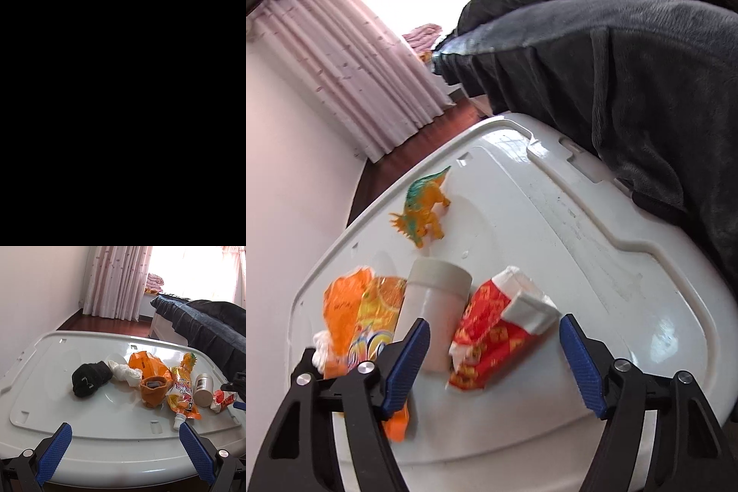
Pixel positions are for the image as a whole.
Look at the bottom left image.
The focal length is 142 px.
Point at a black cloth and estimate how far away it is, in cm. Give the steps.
Location: (91, 380)
Endpoints: (79, 365), (98, 389)
Size in the image = √((98 - 79)² + (389 - 365)²) = 31 px
True size ≈ 5.2 cm
Depth = focal length × true size / size in the image = 142 × 5.2 / 31 = 23.8 cm
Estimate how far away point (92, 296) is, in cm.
158.6
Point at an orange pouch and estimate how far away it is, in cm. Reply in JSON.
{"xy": [183, 395], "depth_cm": 24.7}
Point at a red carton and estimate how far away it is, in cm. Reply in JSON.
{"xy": [223, 401], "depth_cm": 26.0}
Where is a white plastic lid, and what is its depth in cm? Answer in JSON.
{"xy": [61, 411], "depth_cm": 21.3}
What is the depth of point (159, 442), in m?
0.206
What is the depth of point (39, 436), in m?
0.171
